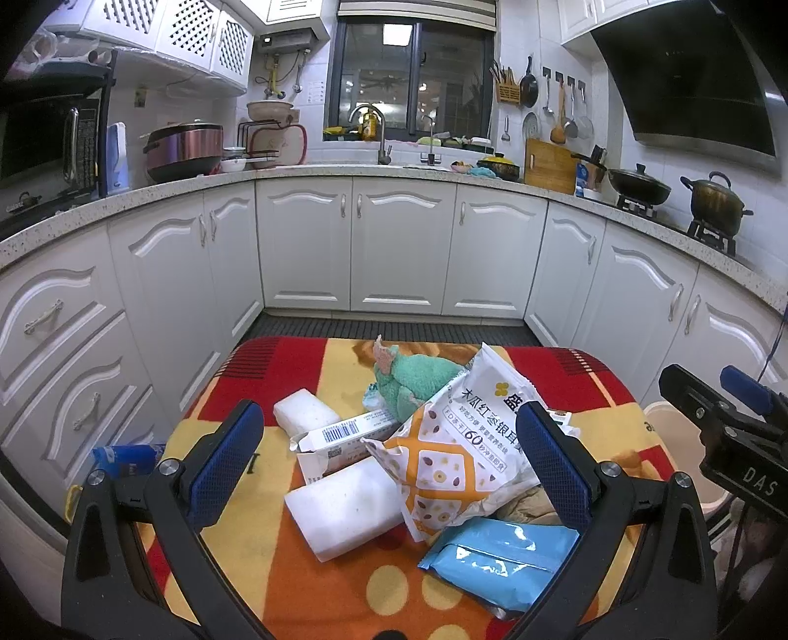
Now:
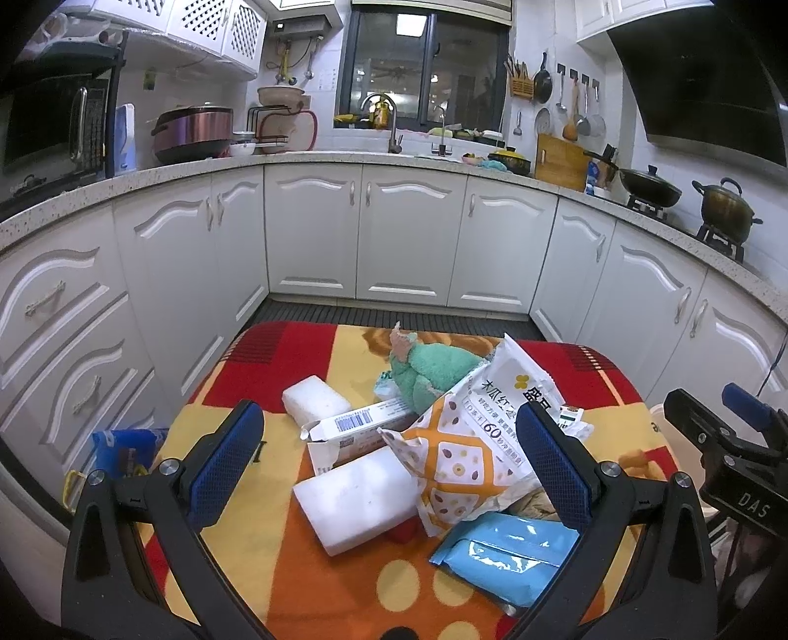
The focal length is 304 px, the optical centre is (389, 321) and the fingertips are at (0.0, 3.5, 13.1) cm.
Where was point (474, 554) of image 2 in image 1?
[460, 558]
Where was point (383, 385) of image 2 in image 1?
[371, 396]
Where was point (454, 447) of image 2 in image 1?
[435, 454]
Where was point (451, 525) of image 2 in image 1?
[437, 530]
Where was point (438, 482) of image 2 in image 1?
[419, 489]
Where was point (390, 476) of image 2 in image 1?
[377, 484]
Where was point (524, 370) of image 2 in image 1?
[503, 378]
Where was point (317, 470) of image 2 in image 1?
[308, 479]
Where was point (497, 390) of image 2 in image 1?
[477, 398]
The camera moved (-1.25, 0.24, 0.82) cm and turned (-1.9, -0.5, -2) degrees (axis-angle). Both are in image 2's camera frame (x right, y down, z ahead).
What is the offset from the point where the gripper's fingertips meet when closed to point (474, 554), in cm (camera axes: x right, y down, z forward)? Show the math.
In image 1: (460, 558)
Lens distortion: too large to triangulate
Estimated depth ≈ 14.9 cm
Right of the camera ≈ 5.6 cm
Down from the camera ≈ 15.2 cm
From the fingertips = (right, down, depth) - fingertips = (5.6, 15.2, 14.9) - (0.0, 3.5, 13.1) = (5.6, 11.7, 1.8) cm
Is that point where the fingertips would close? no
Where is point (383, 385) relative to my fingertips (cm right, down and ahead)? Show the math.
In image 1: (371, 396)
Lens distortion: too large to triangulate
Estimated depth ≈ 30.8 cm
Right of the camera = (x - centre x) · depth / focal length = (383 - 389) · 30.8 / 304 = -0.6 cm
Down from the camera = (y - centre y) · depth / focal length = (385 - 321) · 30.8 / 304 = 6.5 cm
From the fingertips = (right, down, depth) - fingertips = (-0.6, 6.5, 30.8) - (0.0, 3.5, 13.1) = (-0.6, 3.0, 17.7) cm
Is that point where the fingertips would close? no
